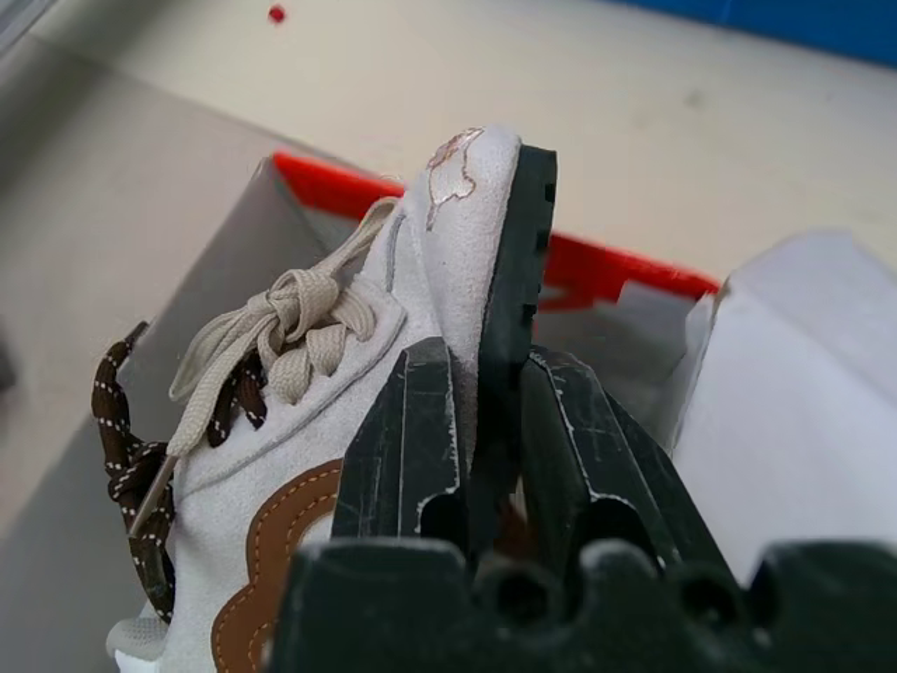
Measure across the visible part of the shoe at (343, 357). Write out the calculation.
True span ~ 12.8 cm
Endpoints: (133, 558), (554, 158)
Span in pixels = sqrt((554 - 133)**2 + (558 - 158)**2) = 581 px
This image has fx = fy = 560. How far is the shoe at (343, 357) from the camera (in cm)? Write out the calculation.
Distance from the camera = focal length * true span / span in pixels = 560 * 12.8 / 581 = 12.3 cm
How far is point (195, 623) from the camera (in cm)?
12.0
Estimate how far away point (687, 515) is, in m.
0.064
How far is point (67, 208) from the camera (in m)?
0.307
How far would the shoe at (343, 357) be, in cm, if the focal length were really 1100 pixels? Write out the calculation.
Distance from the camera = focal length * true span / span in pixels = 1100 * 12.8 / 581 = 24.2 cm
